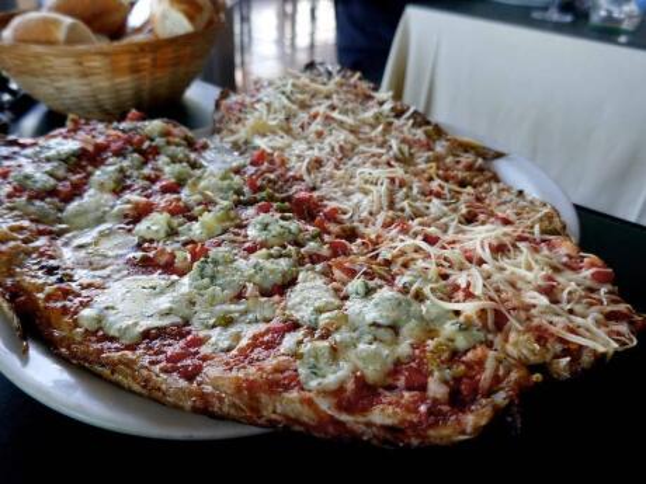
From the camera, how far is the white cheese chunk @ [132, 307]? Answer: I'd estimate 447 mm.
